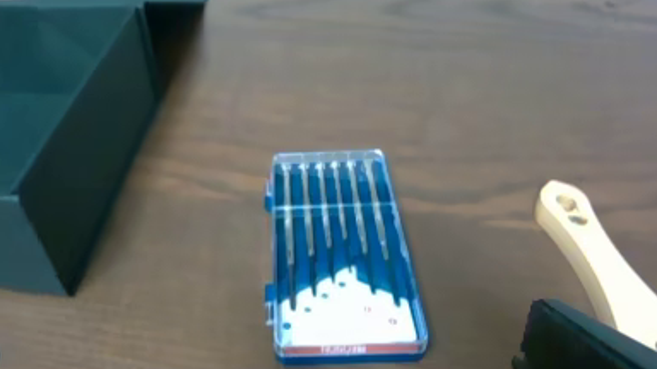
Q1. is the camera less than 40 centimeters away from the spot at <620, 310>
Answer yes or no.
A1. yes

Q2. What's farther from the viewpoint: the spot at <377, 84> or the spot at <192, 226>?
A2. Depth comparison of the spot at <377, 84> and the spot at <192, 226>: the farther is the spot at <377, 84>.

Q3. How far does the camera sit from the spot at <579, 65>?
A3. The depth at the spot at <579, 65> is 44.7 centimeters.

Q4. Can you see whether the spot at <574, 169> or the spot at <360, 79> is farther from the camera?
A4. Of the spot at <574, 169> and the spot at <360, 79>, the camera is farther from the spot at <360, 79>.

Q5. Would the spot at <12, 281> be more than 50 centimeters from the camera in this shot? Answer yes or no.
A5. no

Q6. Checking: how far is the spot at <192, 226> from the spot at <579, 65>?
A6. The distance from the spot at <192, 226> to the spot at <579, 65> is 32.0 centimeters.

